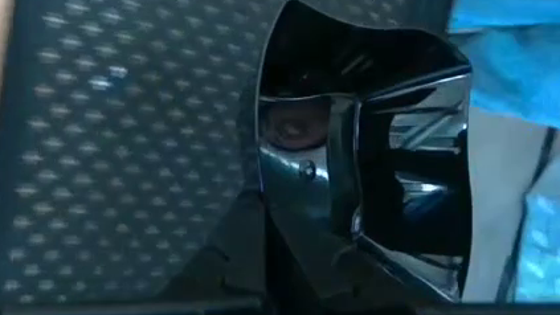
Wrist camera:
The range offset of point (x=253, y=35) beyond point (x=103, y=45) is 3.7 cm.
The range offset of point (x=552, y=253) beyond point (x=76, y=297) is 145.4 cm.
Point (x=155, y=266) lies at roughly 23.0 cm from the camera.
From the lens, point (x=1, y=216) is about 18.4 cm away.
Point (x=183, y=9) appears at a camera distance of 20.6 cm.
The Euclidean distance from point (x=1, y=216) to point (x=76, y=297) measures 5.7 cm.
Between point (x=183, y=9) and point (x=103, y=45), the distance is 4.3 cm.
